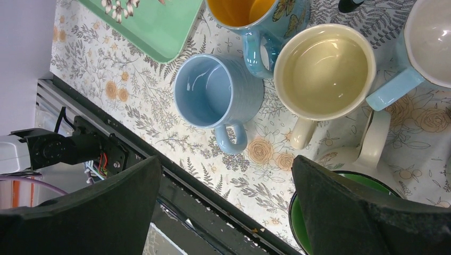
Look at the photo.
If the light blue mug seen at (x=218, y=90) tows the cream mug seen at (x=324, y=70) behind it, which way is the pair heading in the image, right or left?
Left
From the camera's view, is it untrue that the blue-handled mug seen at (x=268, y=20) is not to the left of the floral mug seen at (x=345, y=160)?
Yes
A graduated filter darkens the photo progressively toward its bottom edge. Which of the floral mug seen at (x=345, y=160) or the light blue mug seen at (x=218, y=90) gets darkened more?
The floral mug
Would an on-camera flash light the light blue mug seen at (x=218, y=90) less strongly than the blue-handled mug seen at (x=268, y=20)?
Yes
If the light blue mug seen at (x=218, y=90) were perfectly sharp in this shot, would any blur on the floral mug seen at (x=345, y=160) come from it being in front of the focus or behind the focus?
In front of the focus
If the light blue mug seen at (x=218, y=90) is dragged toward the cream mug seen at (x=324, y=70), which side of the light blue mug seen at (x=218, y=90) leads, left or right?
Right
